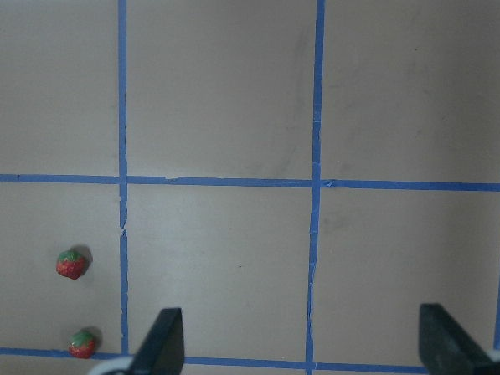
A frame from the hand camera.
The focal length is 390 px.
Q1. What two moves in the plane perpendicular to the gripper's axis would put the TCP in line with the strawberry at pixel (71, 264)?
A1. Left 0.26m, then down 0.08m

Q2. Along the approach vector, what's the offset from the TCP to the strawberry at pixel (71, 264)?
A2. 0.31m

